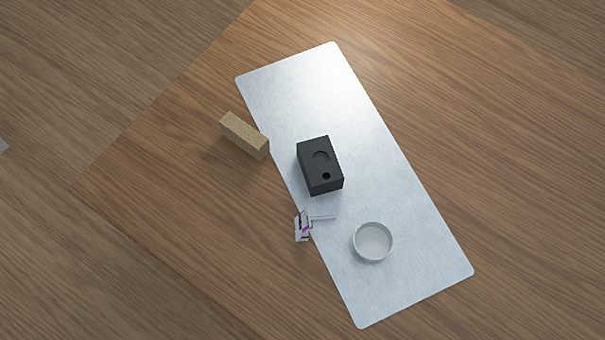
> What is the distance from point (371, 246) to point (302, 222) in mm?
139 mm.
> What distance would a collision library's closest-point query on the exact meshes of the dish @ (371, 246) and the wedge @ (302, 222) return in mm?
83 mm.
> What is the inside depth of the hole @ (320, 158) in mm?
5 mm.
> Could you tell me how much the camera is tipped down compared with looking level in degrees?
65 degrees.
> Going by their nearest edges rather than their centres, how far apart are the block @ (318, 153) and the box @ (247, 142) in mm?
54 mm.
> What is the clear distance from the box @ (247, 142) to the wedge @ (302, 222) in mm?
139 mm.
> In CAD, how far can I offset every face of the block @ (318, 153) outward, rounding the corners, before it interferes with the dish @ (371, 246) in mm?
87 mm.
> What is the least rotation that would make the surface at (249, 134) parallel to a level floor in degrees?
0 degrees.
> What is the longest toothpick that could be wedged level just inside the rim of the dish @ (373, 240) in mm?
71 mm.
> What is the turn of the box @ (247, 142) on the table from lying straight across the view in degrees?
38 degrees.
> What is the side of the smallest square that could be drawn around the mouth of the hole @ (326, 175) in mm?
16 mm.
